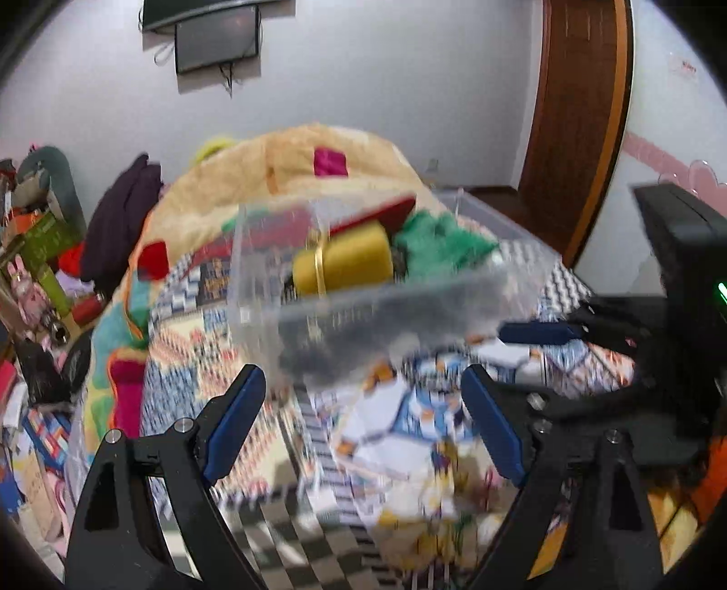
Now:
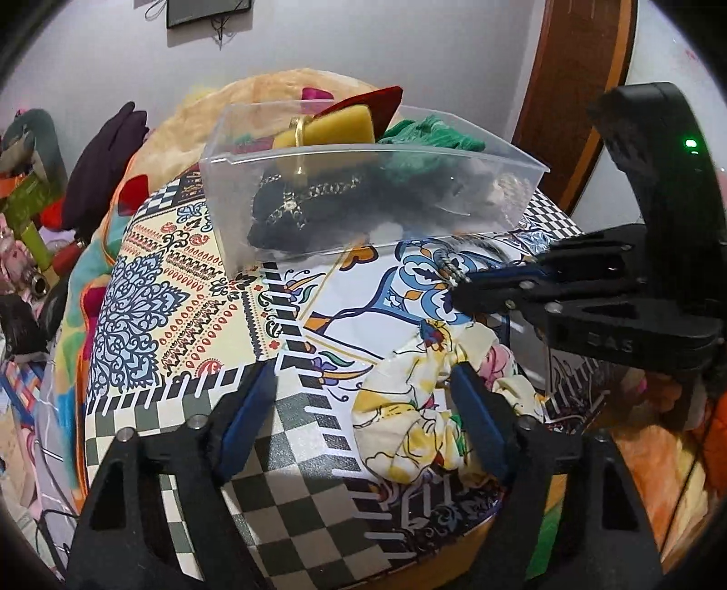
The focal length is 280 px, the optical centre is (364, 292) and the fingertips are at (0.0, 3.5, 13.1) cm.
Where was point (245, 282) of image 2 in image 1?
[280, 407]
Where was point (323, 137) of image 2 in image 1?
[343, 266]
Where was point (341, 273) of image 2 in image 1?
[365, 400]
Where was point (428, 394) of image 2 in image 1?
[435, 509]
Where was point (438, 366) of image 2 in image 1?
[443, 488]
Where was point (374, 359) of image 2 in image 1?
[394, 474]
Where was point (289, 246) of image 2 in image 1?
[316, 369]
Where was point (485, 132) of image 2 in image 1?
[499, 219]
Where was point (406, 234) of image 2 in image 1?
[422, 345]
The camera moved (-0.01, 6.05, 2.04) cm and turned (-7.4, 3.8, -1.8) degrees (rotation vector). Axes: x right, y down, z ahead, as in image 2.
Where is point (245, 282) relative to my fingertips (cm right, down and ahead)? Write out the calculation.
Match in image 1: (280, 407)
Lens distortion: too large to triangulate
Depth by eye ≈ 15.8 cm
Right of the camera ≈ -7.2 cm
Down from the camera ≈ -0.6 cm
From the fingertips = (right, down, depth) - fingertips = (-7.2, -0.6, 15.8) - (0.0, 3.5, 13.1) = (-7.2, -4.1, 2.7) cm
Would closing now pinch that exact spot? no
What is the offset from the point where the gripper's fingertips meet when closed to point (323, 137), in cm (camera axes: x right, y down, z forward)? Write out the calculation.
Match in image 1: (343, 266)
Lens distortion: too large to triangulate
Depth by eye ≈ 14.3 cm
Right of the camera ≈ -2.4 cm
Down from the camera ≈ -9.0 cm
From the fingertips = (right, down, depth) - fingertips = (-2.4, -9.0, 14.3) - (0.0, 3.5, 13.1) = (-2.4, -12.5, 1.2) cm
Would closing now pinch that exact spot? no
